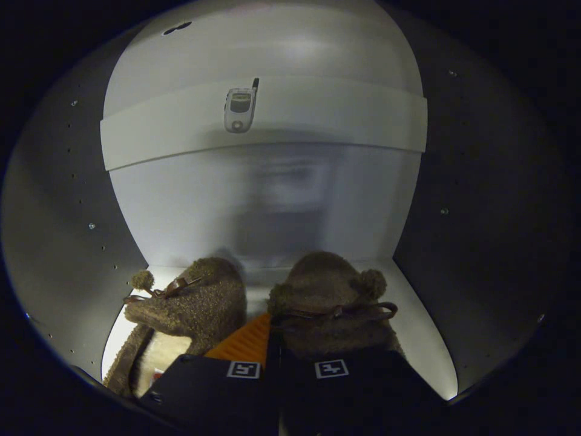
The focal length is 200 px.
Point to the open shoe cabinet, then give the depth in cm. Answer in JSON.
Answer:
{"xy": [273, 206], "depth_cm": 19.1}

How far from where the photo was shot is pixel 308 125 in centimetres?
15.3

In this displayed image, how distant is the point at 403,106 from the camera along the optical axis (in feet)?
0.458

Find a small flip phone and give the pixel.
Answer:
(239, 109)

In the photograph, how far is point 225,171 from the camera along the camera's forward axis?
0.170 metres

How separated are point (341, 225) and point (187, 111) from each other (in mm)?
202

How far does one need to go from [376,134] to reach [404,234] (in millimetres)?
136

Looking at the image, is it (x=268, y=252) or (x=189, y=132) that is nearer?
(x=189, y=132)

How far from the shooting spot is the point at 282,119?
14.9cm

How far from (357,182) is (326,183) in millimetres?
31

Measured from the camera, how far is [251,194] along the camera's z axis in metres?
0.184

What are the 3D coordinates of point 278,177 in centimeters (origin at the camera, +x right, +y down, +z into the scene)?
(-1.1, -4.2, 17.7)

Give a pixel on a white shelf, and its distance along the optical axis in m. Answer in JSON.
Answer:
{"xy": [322, 120], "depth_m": 0.151}

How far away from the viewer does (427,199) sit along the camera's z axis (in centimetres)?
16.8

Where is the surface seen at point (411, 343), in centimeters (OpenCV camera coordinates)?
(10.5, 12.2, 11.2)

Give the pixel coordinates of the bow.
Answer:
(340,312)

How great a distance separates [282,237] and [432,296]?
0.178 m

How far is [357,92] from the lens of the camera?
136 mm

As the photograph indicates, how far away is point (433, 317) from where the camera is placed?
13.6cm

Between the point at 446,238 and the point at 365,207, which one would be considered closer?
the point at 446,238
